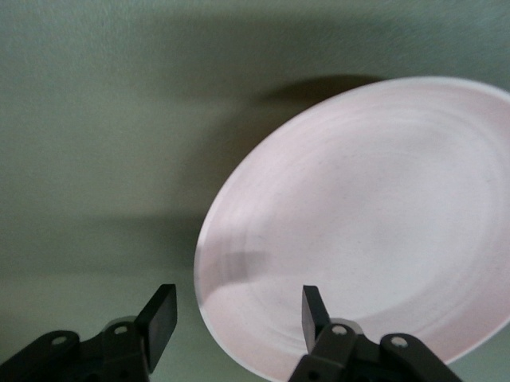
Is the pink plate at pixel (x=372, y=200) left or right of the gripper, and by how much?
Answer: 7.4 centimetres right
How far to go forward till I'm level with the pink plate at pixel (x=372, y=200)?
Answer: Approx. 1.3 centimetres
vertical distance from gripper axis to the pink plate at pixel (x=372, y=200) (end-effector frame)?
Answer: 5.8 centimetres up
